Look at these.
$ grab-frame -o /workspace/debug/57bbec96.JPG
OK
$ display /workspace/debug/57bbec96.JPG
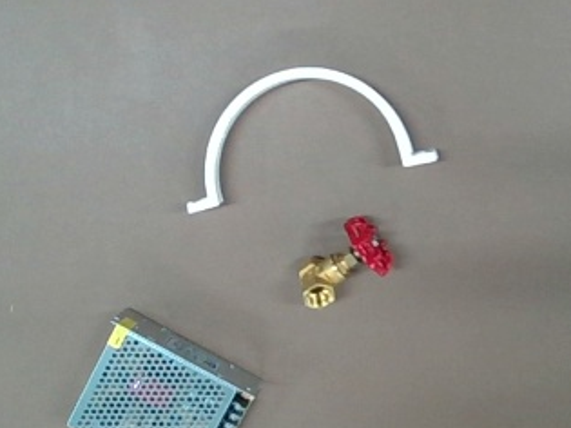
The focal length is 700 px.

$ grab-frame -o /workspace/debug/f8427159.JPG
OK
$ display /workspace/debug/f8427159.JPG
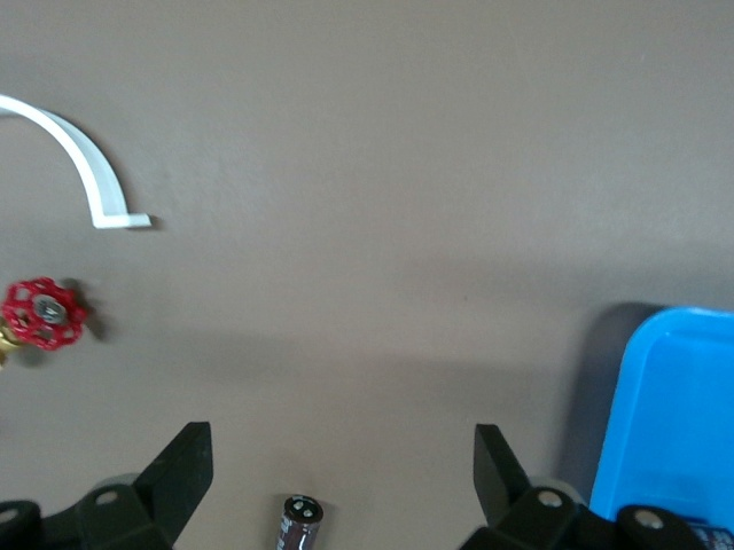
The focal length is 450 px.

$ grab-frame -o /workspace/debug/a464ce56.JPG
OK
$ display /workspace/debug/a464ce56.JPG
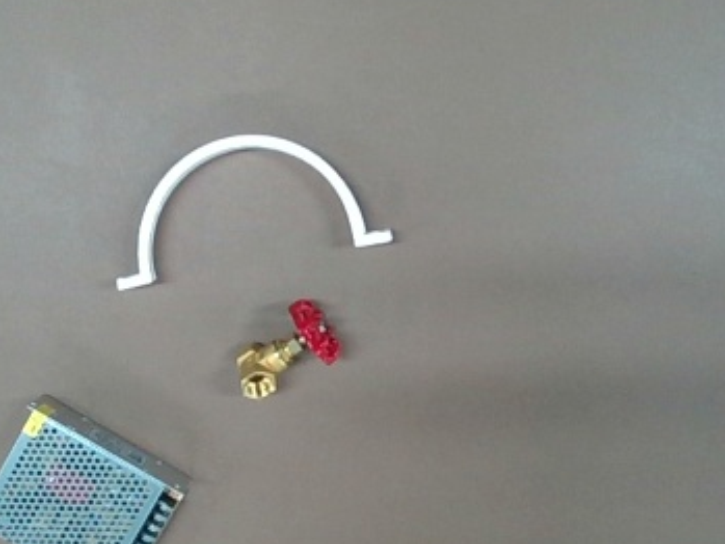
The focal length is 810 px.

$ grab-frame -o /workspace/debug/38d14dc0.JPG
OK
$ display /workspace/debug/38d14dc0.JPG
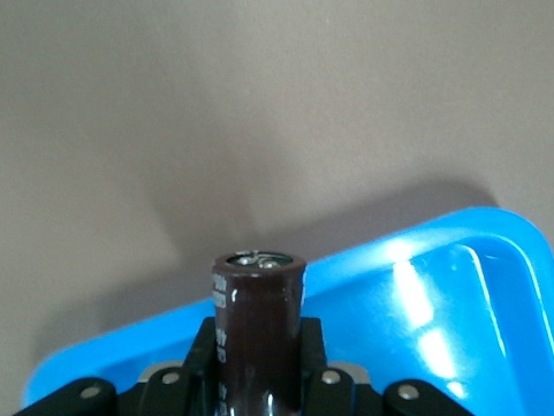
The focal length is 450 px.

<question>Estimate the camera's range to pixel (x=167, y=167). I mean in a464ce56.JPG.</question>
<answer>23.0 in</answer>
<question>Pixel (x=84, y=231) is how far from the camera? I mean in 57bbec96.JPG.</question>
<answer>23.5 in</answer>
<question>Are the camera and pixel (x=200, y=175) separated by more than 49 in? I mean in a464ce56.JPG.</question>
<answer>no</answer>
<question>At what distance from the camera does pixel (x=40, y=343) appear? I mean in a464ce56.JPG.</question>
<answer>23.1 in</answer>
